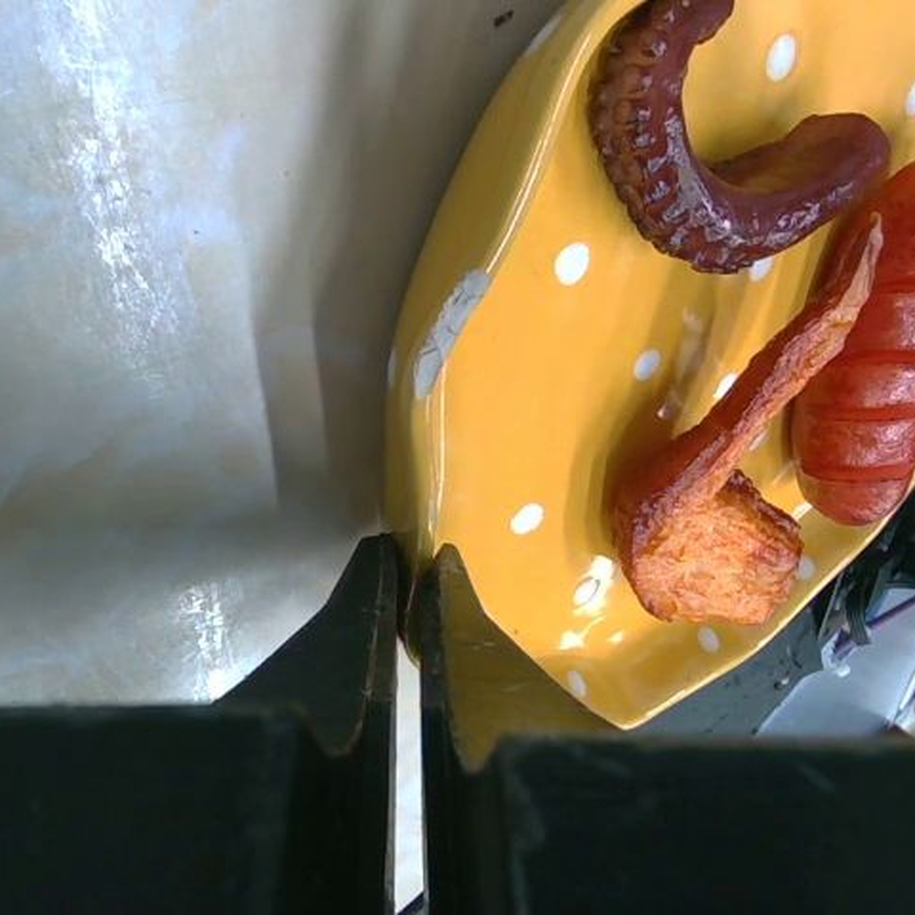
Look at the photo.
Looking down the gripper's axis, the fingertips are behind the yellow plate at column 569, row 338 by 36 millimetres.
The left-right offset of the yellow plate with respect to the end effector is 31 millimetres to the right.
Projected onto the approach axis, the distance from the fingertips to the dark curled sausage at column 721, row 214 comes to 37 millimetres.
The TCP must translate sideways to align with the red sausage at column 860, row 410, by 108 millimetres to the right.
The left-right offset of the dark curled sausage at column 721, row 214 with respect to the end effector is 52 millimetres to the right.
